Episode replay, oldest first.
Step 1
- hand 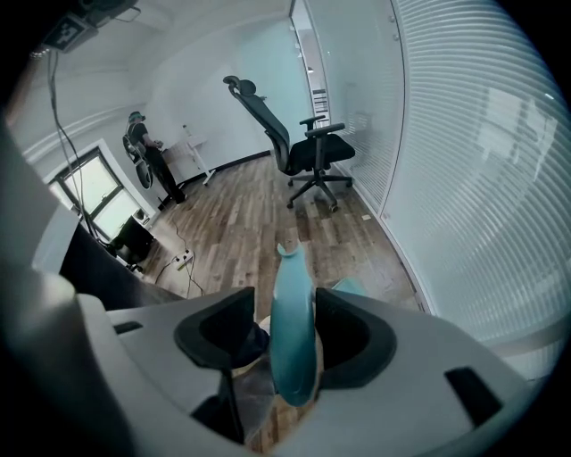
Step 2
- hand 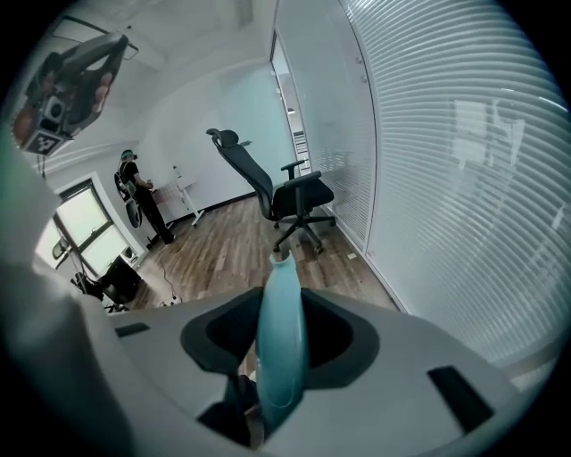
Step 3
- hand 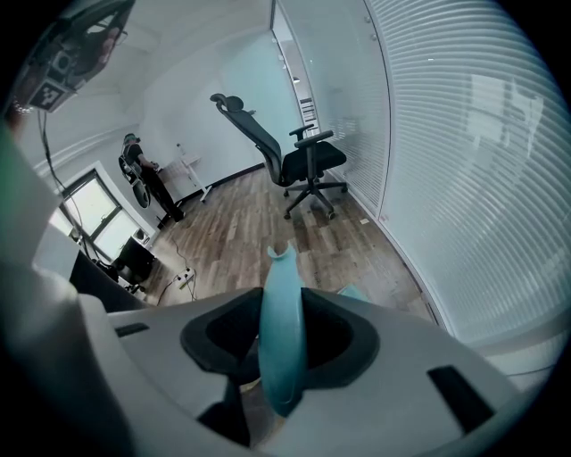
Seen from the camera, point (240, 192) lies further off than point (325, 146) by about one hundred three centimetres.
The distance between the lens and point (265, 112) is one hundred eighty-six centimetres.
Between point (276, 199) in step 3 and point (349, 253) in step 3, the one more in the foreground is point (349, 253) in step 3.
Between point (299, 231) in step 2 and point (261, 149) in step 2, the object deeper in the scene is point (261, 149) in step 2.
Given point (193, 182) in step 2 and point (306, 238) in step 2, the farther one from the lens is point (193, 182) in step 2.
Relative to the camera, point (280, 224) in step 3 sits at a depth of one hundred twenty-three centimetres.
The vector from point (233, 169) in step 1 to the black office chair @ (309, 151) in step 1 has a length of one hundred ninety-nine centimetres.
